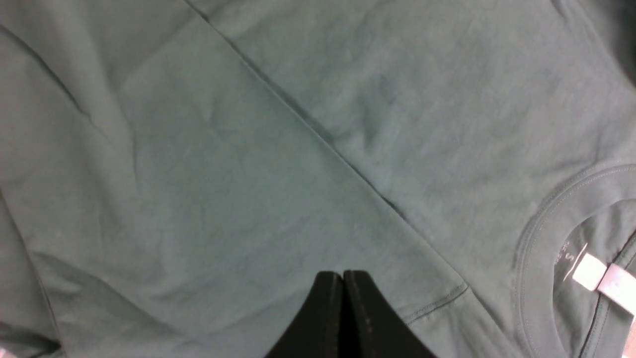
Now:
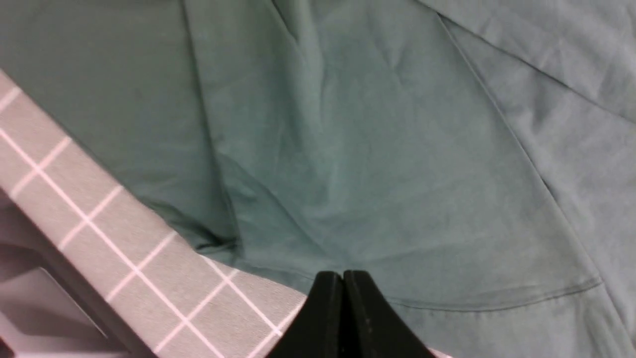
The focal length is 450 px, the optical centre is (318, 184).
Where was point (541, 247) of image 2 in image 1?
[402, 266]
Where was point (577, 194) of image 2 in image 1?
[426, 204]
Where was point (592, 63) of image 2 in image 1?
[408, 75]
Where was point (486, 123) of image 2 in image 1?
[316, 156]
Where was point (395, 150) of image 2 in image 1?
[229, 204]
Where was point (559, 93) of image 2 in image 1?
[384, 110]
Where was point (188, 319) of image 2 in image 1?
out of view
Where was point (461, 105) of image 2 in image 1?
[285, 144]
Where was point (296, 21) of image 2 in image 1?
[82, 95]
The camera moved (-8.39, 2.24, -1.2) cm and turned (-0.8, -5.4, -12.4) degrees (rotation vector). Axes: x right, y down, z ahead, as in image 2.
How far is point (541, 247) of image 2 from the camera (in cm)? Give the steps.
Same point in image 1: (402, 266)
Lens distortion: small
Without the rotation = (402, 266) rotated by (0.8, 5.4, 12.4) degrees = (427, 282)
Parallax in x = 427 - 541 = -114 px
Pixels from centre = 427 - 318 = 109 px
Depth = (focal length * move right - pixels from centre * move ahead) / parallax = (450 * (-8.39) - 109 * (-1.2)) / (-114) = (-3775.5 - (-130.8)) / (-114) = -3644.7 / (-114) = 32.0 cm
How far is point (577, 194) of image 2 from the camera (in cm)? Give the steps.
Same point in image 1: (426, 204)
Lens distortion: small
Without the rotation = (426, 204) rotated by (0.8, 5.4, 12.4) degrees = (465, 226)
Parallax in x = 465 - 577 = -112 px
Pixels from centre = 465 - 318 = 147 px
Depth = (focal length * move right - pixels from centre * move ahead) / parallax = (450 * (-8.39) - 147 * (-1.2)) / (-112) = (-3775.5 - (-176.4)) / (-112) = -3599.1 / (-112) = 32.1 cm
